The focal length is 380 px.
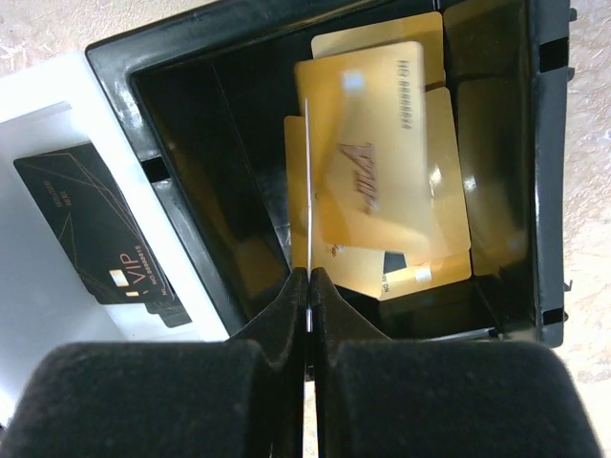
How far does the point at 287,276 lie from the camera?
198mm

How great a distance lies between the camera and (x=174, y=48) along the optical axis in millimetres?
95

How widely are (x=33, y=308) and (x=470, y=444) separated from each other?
0.23m

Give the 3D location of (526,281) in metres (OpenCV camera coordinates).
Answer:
(0.078, 0.017, 0.136)

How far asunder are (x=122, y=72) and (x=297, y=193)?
8.6cm

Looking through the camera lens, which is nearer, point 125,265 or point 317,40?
point 317,40

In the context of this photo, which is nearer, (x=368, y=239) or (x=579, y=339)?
(x=368, y=239)

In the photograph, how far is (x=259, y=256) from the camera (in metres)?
0.16

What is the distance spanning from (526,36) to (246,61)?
0.11 meters

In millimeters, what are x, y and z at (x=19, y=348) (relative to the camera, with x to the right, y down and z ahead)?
(-145, 57, 184)

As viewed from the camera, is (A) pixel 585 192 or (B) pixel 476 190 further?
(A) pixel 585 192

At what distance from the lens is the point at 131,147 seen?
0.349 feet

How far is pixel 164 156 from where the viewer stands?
0.11 m

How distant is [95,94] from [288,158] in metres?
0.08

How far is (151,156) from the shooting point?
0.353 ft

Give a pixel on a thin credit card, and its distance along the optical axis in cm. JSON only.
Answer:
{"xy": [307, 191], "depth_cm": 16.1}

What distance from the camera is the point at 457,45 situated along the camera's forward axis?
0.14m

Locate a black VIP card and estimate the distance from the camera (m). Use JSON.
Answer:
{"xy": [96, 230], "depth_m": 0.198}

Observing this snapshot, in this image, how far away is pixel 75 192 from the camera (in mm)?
188
